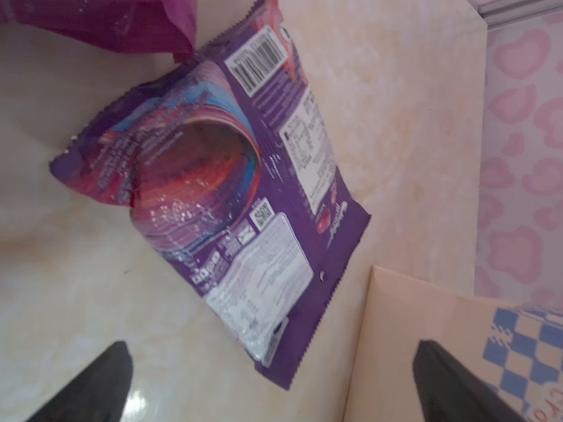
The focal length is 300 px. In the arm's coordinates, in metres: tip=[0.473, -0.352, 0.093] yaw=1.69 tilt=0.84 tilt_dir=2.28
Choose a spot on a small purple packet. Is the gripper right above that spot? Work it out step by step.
Small purple packet: pixel (208, 149)
Where the gripper would land: (161, 291)
Gap right in the image: about 0.003 m
Gap up in the image: about 0.063 m
Image right, in the arm's axes = (cos(yaw), sin(yaw)) = (cos(1.69), sin(1.69)) = (-0.119, 0.993)
Image up, in the arm's axes = (-sin(yaw), cos(yaw)) = (-0.993, -0.119)
Move = gap right * image right + gap up * image up = 0.003 * (-0.119, 0.993) + 0.063 * (-0.993, -0.119) = (-0.063, -0.005) m
Target = tip + move = (0.473, -0.352) + (-0.063, -0.005) = (0.410, -0.357) m
Length of the move = sqrt((-0.063)^2 + (-0.005)^2) = 0.063 m
Lined up (within 0.02 m)? 0.063 >= 0.02, so no
